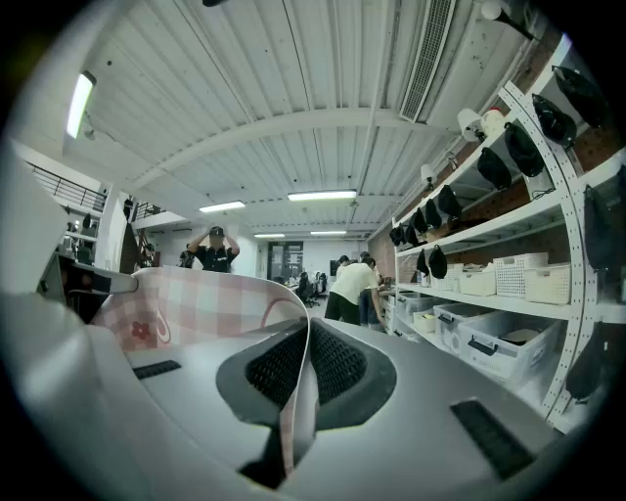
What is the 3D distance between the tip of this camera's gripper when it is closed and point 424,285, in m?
1.672

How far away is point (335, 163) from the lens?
7.101 feet

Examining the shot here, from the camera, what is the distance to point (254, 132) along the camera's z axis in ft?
4.513

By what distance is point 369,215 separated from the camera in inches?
167.18

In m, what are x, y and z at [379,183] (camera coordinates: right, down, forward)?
(1.309, -1.285, 2.609)

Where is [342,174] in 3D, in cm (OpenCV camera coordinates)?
(54.4, -131.9, 242.6)

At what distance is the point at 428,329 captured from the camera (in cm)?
106.4

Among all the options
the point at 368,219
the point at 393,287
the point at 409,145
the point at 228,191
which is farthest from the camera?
the point at 368,219

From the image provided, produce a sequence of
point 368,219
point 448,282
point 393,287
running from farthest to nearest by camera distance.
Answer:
point 368,219 → point 393,287 → point 448,282

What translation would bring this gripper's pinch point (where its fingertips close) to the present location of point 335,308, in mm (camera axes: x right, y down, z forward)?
(294, 697, 1661)

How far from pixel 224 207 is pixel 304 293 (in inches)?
107.61

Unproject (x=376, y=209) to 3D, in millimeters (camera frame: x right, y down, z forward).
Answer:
(1751, -1074, 3789)

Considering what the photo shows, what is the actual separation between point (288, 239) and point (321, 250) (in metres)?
1.379

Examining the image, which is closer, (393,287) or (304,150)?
(304,150)

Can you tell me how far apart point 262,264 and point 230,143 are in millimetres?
4689

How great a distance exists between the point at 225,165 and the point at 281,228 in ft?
10.946

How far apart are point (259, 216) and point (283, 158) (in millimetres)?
2866

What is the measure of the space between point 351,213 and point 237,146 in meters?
3.290

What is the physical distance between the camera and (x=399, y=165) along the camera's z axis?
2026 millimetres

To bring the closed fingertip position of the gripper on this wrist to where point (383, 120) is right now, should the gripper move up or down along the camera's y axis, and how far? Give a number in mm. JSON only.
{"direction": "up", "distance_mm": 1374}

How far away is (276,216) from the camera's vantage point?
462.0 centimetres

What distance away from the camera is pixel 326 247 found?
553.6 cm

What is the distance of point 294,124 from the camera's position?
130.8 cm

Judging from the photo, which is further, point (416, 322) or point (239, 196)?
point (239, 196)

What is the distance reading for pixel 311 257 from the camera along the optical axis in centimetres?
551.8

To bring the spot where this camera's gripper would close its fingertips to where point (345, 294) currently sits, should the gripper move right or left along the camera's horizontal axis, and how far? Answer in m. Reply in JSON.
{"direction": "right", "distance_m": 0.408}
